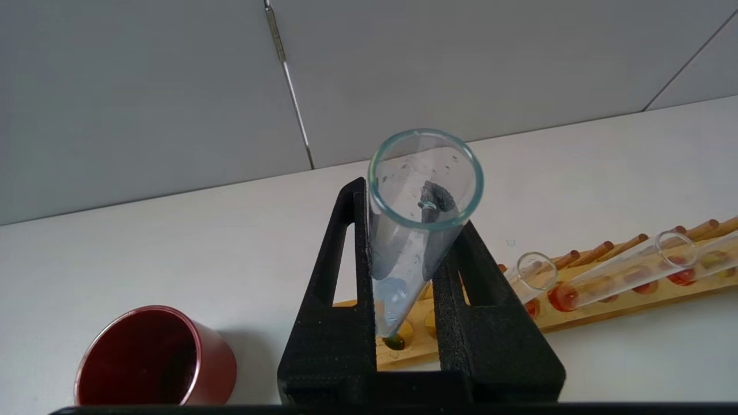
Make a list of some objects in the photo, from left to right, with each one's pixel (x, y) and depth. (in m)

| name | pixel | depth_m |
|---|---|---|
| red cup | [150, 354] | 0.302 |
| wooden test tube rack | [421, 347] | 0.250 |

